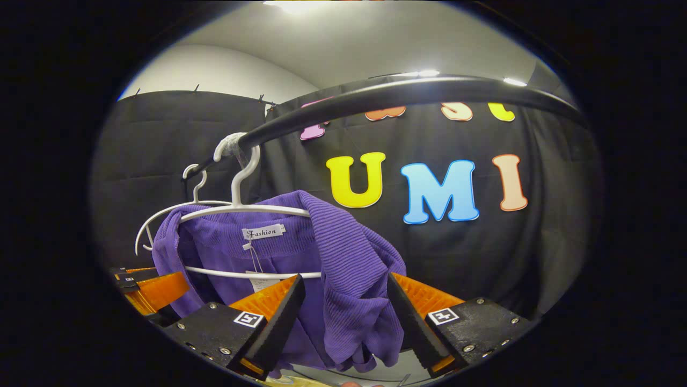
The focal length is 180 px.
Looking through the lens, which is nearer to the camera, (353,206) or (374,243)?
(374,243)

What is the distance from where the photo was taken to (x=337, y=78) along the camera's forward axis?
7.268ft

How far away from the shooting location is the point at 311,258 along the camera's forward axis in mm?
188

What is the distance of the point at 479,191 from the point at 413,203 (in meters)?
0.32

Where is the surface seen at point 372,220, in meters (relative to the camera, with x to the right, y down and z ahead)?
(0.129, 0.120, 0.780)

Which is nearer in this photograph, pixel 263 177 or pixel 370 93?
pixel 370 93

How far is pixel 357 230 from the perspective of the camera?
0.18 metres

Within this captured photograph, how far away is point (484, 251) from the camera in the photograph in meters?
0.54

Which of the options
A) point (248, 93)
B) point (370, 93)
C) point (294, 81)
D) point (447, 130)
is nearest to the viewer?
point (370, 93)

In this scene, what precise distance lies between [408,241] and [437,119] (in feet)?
2.23

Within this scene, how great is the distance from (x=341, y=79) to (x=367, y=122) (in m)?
2.30

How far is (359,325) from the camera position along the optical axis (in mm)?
147

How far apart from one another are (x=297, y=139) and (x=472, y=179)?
39.21 inches

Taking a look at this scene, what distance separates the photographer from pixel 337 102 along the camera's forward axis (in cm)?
8.6

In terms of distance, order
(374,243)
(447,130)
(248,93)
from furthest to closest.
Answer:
(248,93) > (447,130) > (374,243)

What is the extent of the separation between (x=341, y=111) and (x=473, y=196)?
2.459 ft

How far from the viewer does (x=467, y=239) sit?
582mm

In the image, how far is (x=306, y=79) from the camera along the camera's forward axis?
7.185 feet

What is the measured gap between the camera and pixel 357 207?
827mm

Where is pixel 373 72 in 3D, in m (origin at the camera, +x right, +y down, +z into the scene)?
(0.461, -2.267, 2.017)

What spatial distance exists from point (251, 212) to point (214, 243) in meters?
0.07

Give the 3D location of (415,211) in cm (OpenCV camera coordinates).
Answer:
(30.7, 6.8, 69.8)
